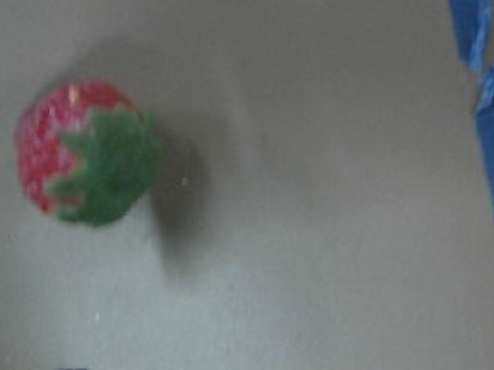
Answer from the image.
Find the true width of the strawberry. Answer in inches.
1.4 in
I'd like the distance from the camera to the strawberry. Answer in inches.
6.9 in
